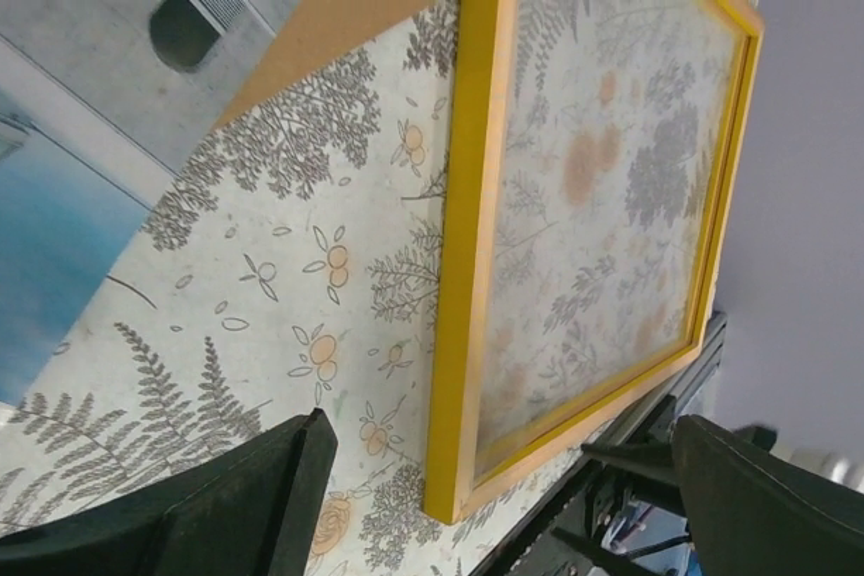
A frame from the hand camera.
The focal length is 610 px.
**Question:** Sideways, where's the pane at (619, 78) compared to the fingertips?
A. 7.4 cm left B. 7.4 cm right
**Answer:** B. 7.4 cm right

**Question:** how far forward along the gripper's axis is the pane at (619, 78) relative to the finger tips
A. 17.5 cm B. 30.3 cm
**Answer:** B. 30.3 cm

